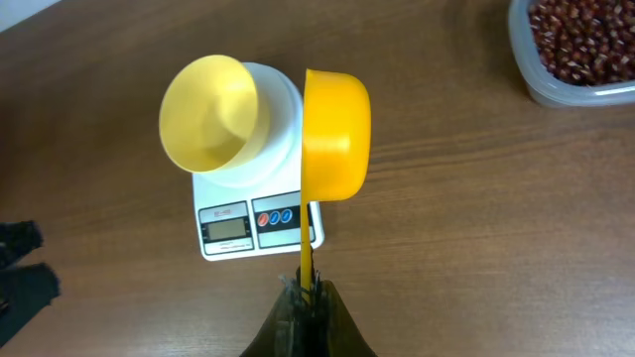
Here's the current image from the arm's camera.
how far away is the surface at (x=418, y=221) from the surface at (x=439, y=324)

97 millimetres

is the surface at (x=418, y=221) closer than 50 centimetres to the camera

Yes

